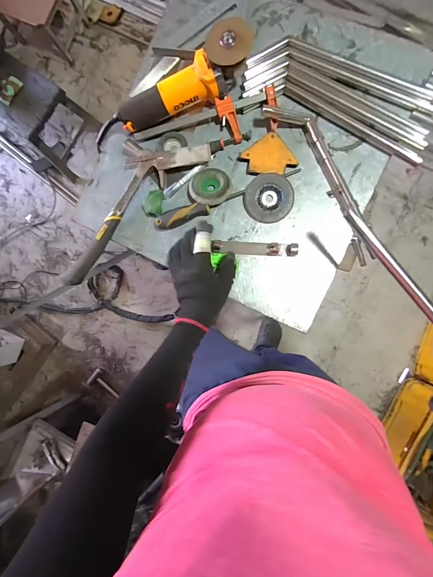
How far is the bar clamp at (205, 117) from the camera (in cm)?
54.7
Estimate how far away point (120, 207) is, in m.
0.55
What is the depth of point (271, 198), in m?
0.54
